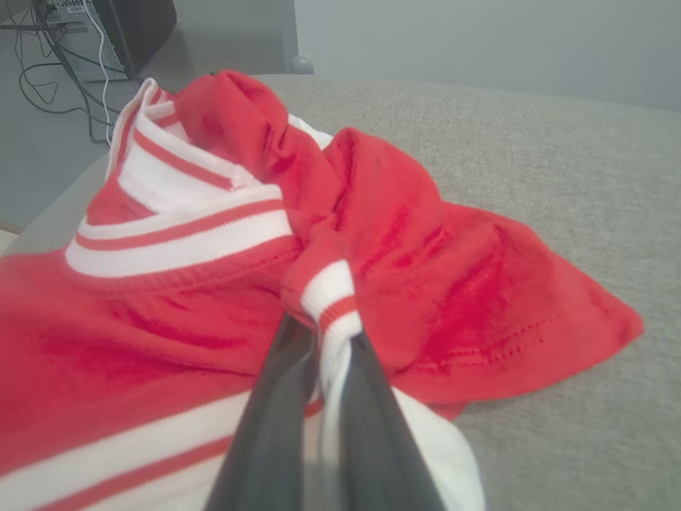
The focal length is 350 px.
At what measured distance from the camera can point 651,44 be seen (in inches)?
17.38

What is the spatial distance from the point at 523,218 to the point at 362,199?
0.081 metres

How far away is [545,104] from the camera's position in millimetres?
235

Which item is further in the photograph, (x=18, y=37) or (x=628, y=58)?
(x=18, y=37)

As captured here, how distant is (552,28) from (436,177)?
441 mm

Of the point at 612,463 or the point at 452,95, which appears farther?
the point at 452,95

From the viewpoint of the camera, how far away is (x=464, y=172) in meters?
0.184

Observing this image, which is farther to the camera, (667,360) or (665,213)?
(665,213)

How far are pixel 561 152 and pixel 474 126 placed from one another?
5.0 centimetres

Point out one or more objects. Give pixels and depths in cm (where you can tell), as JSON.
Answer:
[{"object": "dark box", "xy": [136, 29], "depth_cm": 112.6}, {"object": "garment", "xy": [156, 299]}]

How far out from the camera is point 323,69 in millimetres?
588

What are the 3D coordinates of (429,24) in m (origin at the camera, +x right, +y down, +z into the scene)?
(0.124, -0.323, 0.497)

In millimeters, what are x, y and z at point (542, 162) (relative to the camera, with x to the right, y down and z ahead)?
(106, -49, 188)

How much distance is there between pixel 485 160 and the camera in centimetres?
19.1

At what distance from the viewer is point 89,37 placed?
3.185 ft

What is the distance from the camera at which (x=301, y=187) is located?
0.128 meters

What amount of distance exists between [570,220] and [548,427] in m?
0.095

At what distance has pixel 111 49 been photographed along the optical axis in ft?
3.311
